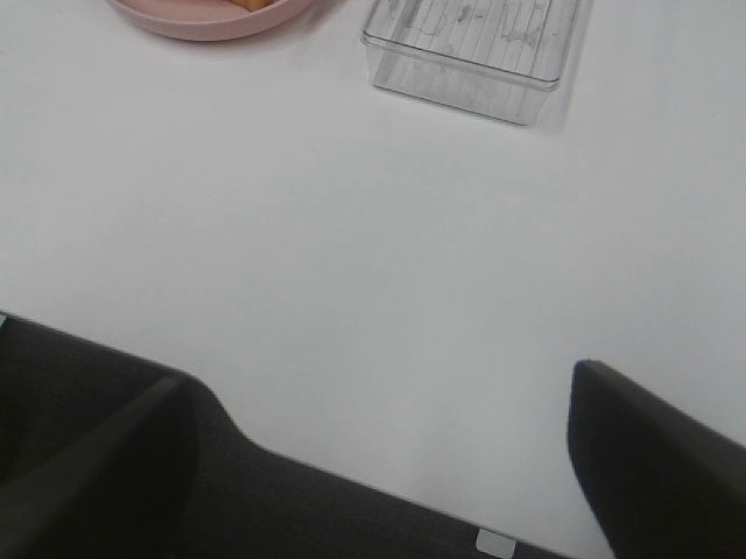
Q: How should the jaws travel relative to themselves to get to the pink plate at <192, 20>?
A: 12.8 cm left; 8.2 cm up; 37.8 cm forward
